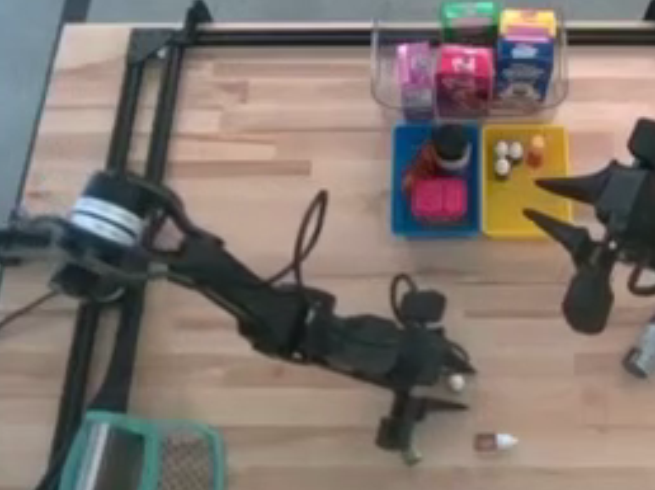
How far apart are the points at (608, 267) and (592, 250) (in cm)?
2.0
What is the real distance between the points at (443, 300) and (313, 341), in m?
0.17
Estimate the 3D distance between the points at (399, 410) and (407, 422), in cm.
2.9
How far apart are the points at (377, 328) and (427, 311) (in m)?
0.13
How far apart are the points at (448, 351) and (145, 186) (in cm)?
42.6
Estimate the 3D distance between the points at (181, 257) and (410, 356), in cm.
29.0
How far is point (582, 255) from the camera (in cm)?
68.4
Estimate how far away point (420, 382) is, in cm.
87.7
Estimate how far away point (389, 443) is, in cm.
89.5
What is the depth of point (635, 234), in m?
0.62
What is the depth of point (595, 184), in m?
0.70
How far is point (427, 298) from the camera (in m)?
0.97
